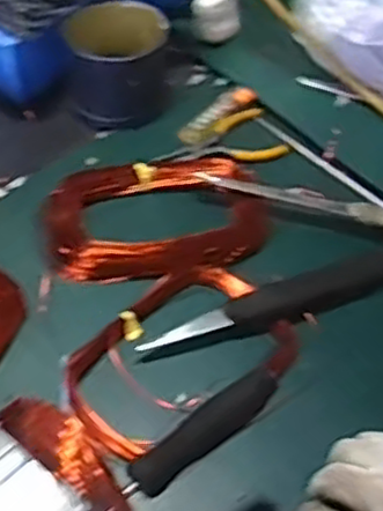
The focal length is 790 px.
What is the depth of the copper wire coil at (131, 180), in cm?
67.5
